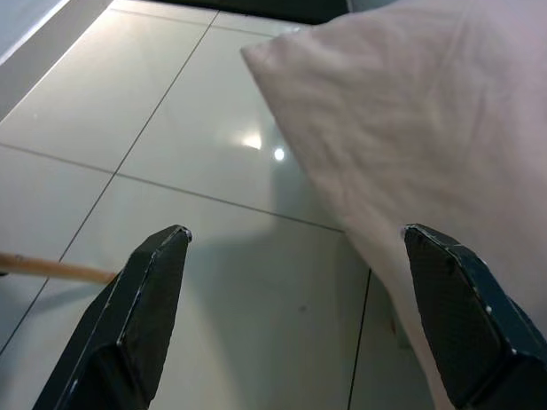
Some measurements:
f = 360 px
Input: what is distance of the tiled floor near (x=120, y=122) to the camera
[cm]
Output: ~90.4 cm.
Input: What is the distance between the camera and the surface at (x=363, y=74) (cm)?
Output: ~27.2 cm.
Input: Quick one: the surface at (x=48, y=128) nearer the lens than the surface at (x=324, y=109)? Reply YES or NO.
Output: NO.
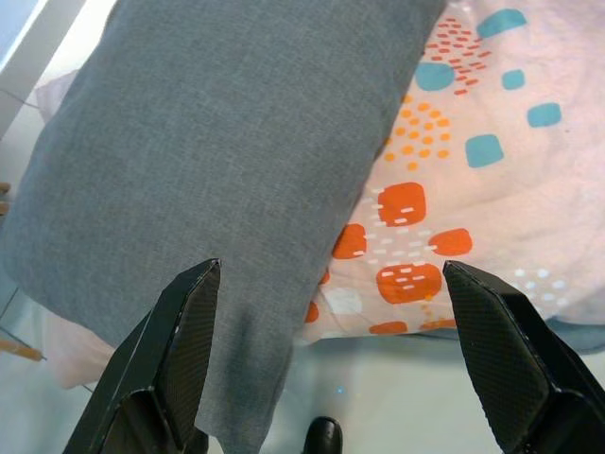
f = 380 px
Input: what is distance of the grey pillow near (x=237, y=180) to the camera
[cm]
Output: ~19.1 cm.
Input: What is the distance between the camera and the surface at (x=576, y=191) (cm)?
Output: ~23.3 cm.
